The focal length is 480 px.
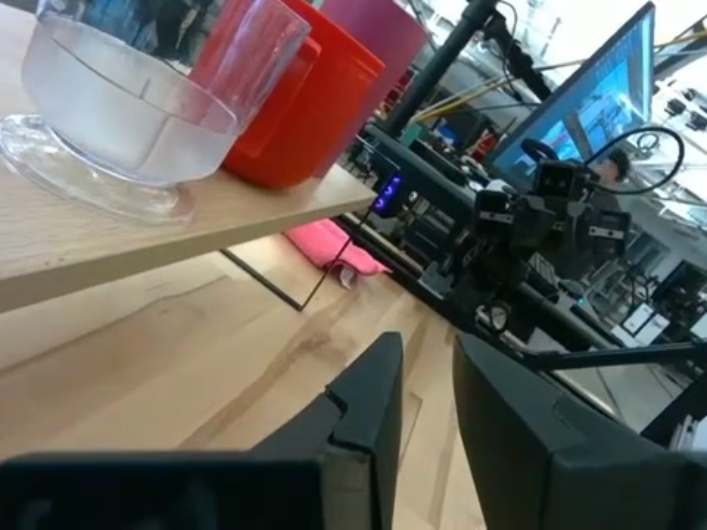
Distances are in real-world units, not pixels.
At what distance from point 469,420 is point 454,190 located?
100.6cm

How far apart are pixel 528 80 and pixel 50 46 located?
1.21 m

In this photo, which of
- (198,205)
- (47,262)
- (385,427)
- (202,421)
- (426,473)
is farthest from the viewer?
(426,473)

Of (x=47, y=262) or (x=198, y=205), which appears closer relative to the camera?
(x=47, y=262)

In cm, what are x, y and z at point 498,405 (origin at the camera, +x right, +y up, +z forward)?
(2.3, -2.2, 7.2)

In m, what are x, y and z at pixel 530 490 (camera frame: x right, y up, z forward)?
(0.024, -0.030, 0.062)

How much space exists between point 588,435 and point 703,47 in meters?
3.61

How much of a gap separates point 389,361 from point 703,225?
4930 mm

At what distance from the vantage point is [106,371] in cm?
25.9

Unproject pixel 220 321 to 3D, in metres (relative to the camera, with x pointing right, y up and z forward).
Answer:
(-0.093, -0.040, 0.343)

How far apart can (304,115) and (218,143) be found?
0.09m

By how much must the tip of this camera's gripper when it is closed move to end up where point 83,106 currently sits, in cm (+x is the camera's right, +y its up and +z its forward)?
(-10.5, 7.1, 5.1)

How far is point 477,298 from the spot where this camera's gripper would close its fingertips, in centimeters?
68.6

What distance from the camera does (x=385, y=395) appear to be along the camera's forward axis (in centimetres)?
7.3

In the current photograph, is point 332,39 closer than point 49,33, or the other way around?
point 49,33

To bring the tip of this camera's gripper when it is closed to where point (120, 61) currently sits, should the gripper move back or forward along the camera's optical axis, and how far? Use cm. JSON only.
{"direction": "forward", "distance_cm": 5.1}

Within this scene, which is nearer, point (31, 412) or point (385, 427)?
point (385, 427)

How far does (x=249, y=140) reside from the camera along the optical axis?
26.1 centimetres

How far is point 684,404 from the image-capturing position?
0.66 meters

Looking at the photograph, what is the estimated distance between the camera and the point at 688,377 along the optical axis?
694 mm

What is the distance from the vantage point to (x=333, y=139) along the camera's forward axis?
290mm

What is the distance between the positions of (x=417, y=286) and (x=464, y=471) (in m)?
0.39

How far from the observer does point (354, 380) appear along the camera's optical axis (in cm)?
7.9

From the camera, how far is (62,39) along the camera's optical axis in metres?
0.16

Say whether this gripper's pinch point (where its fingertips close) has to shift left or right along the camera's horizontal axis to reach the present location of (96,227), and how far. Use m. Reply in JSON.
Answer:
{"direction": "left", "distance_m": 0.103}

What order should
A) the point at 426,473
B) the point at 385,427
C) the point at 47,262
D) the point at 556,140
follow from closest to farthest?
the point at 385,427, the point at 47,262, the point at 426,473, the point at 556,140

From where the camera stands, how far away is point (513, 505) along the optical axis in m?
0.07
